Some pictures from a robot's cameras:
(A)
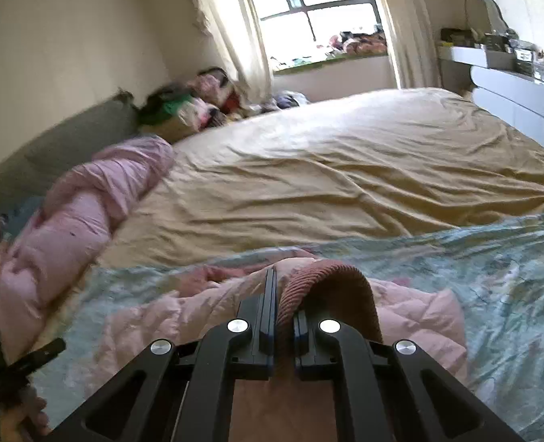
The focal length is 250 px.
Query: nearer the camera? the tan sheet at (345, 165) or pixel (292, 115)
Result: the tan sheet at (345, 165)
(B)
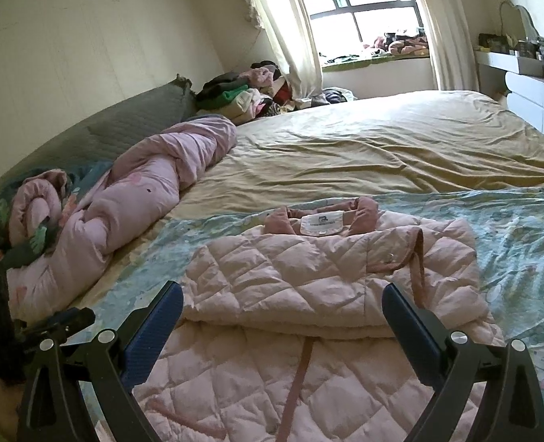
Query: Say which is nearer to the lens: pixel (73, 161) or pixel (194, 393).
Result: pixel (194, 393)
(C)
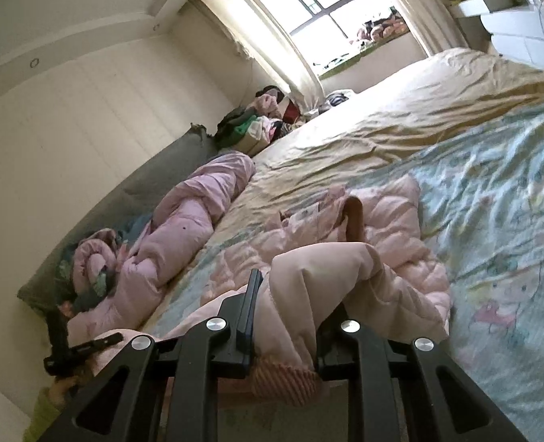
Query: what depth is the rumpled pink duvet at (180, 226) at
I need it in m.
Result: 1.05 meters
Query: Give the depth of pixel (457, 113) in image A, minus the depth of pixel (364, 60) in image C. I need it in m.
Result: -1.43 meters
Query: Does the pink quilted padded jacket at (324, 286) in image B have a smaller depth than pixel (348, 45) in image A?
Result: yes
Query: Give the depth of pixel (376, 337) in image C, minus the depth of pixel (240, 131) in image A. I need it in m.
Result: -1.22 meters
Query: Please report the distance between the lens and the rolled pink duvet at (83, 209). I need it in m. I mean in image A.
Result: 0.66 meters
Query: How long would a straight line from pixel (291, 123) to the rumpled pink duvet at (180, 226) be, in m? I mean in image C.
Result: 1.64 meters
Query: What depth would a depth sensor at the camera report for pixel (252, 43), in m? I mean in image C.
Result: 2.17 meters
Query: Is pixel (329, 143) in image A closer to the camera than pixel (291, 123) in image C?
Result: yes
